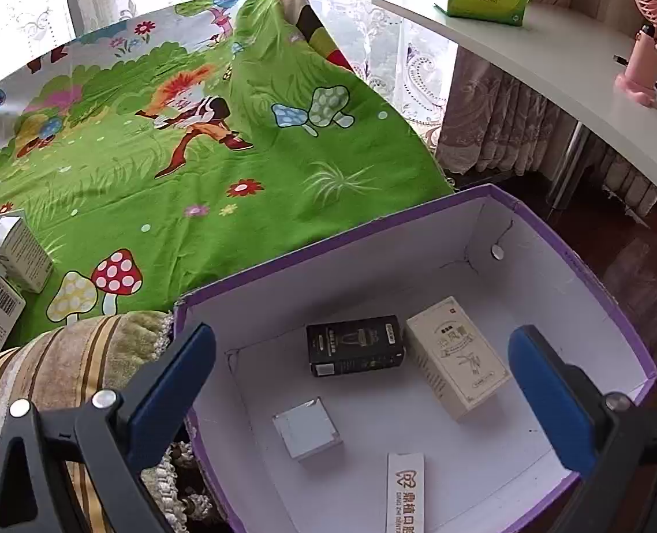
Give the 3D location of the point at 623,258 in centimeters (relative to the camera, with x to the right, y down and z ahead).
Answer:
(109.7, 1.1, 99.6)

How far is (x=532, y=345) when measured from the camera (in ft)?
0.29

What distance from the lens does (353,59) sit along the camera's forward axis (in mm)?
722

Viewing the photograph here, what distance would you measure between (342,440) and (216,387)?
0.374 ft

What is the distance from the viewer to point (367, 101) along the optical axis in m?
0.35

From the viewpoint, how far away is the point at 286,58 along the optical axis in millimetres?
392

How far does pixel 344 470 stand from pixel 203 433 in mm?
130

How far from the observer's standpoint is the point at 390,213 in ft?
0.99

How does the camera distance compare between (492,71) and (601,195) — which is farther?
(601,195)

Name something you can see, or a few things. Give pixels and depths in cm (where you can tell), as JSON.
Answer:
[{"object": "small grey-white box", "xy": [308, 428], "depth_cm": 26.5}, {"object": "white shelf", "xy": [589, 64], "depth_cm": 32.2}, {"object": "black box", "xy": [355, 344], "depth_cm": 30.1}, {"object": "flat white packet", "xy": [406, 494], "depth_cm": 24.2}, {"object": "purple box", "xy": [578, 255]}, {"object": "pink fan", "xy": [653, 36]}]

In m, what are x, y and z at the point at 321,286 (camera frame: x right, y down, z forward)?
(-0.006, 0.017, 0.312)

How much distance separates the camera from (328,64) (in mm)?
351

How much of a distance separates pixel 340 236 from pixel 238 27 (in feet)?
1.32

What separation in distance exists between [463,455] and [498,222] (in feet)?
0.74

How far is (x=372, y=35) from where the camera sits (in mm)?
661

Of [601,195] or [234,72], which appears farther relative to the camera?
[601,195]

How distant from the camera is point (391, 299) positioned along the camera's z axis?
36.7cm
